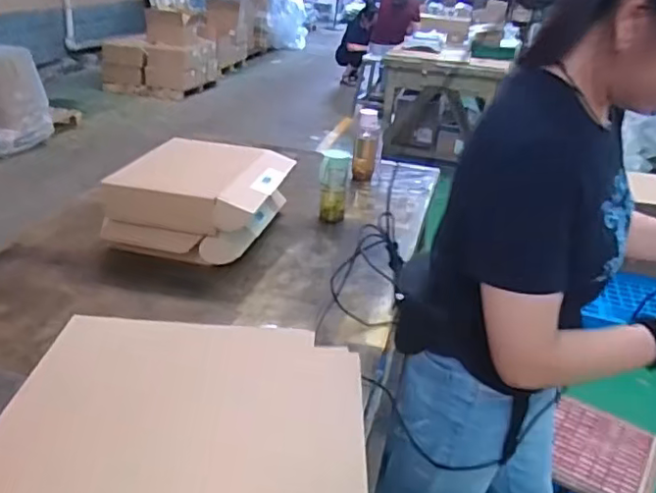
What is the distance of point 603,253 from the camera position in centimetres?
76.2

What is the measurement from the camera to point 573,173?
2.347 ft

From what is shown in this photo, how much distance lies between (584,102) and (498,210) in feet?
0.537

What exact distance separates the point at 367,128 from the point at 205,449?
1.255 metres

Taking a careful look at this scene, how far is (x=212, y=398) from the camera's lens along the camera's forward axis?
72.6cm

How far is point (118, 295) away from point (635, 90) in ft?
3.063

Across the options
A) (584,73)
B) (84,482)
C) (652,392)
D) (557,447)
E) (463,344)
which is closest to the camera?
(84,482)

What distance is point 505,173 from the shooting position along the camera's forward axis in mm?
764

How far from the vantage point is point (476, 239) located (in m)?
0.796

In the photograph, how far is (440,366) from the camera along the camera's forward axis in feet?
2.989

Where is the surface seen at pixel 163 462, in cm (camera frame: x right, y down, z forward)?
(-18.6, 24.3, 67.6)

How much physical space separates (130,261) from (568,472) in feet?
3.305

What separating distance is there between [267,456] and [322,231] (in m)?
0.860

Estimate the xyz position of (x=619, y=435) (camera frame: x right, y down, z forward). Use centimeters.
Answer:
(65.2, 42.3, 134.0)

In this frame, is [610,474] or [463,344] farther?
[610,474]

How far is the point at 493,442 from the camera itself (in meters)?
0.916

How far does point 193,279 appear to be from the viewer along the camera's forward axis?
1263mm

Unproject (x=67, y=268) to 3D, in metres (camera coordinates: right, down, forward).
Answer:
(-0.510, 0.043, 1.171)

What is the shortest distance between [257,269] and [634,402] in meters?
1.856

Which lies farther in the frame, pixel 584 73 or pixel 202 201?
pixel 202 201

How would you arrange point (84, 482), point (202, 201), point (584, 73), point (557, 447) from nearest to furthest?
point (84, 482) < point (584, 73) < point (202, 201) < point (557, 447)

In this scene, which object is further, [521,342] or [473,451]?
[473,451]

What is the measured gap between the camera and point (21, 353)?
3.239 ft
